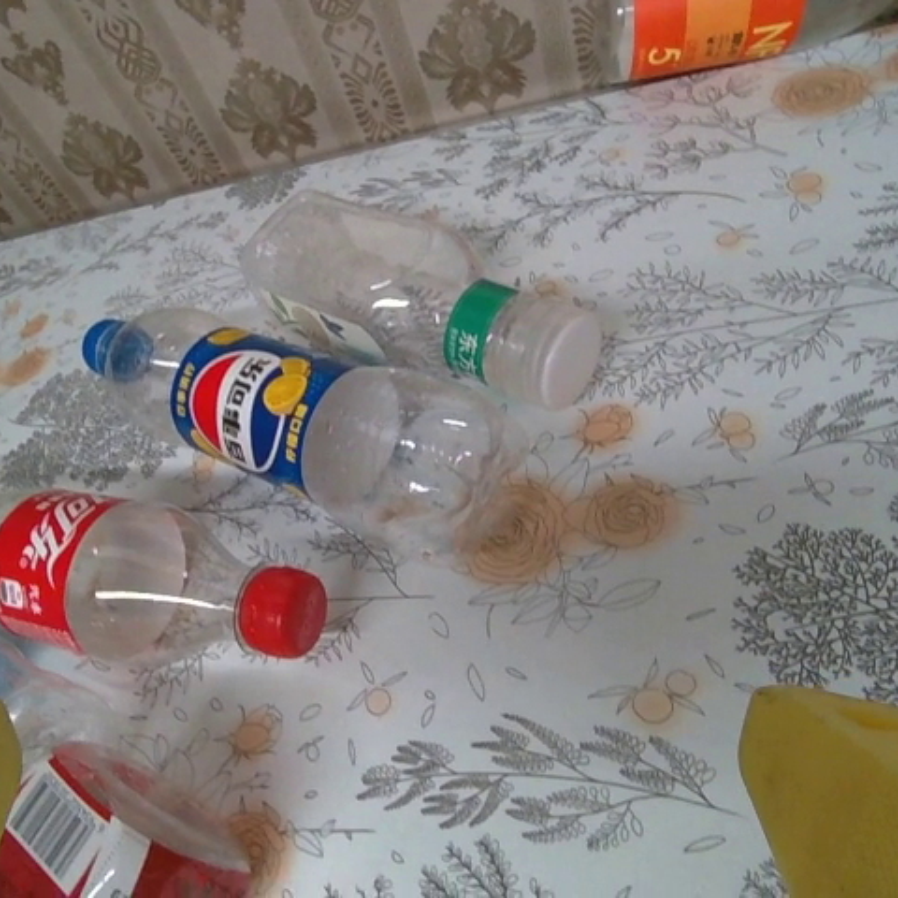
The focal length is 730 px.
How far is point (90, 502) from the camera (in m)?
0.278
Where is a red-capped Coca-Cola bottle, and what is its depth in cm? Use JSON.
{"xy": [105, 579], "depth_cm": 25.8}
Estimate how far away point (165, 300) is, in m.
0.439
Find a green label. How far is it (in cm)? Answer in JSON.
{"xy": [474, 313], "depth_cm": 27.5}
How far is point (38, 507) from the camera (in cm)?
28.0
